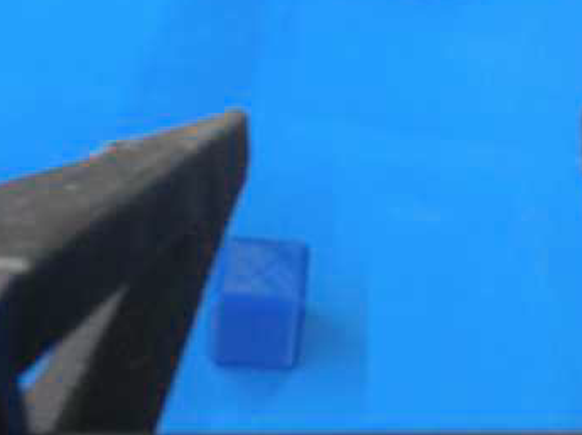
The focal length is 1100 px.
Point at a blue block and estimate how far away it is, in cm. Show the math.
Pixel: (258, 302)
Edge pixels: (253, 367), (266, 240)
Span in pixels = √((266 - 253)² + (367 - 240)²) = 128 px
Physical span ≈ 5.5 cm
Depth = focal length · physical span / span in pixels = 1100 · 5.5 / 128 = 47.3 cm
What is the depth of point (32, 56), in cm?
61.8
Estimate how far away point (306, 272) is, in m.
0.477
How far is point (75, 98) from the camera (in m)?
0.595
